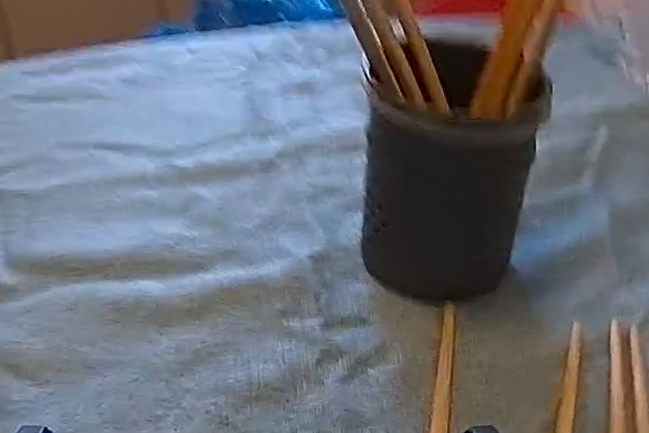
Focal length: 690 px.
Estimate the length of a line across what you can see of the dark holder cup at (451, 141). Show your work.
Real size ~ 12.3 cm
Endpoints: (429, 300), (465, 42)
Size in the image = sqrt((465 - 429)**2 + (300 - 42)**2) = 260 px
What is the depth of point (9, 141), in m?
0.469
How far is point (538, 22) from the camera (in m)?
0.272
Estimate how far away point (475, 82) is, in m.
0.305
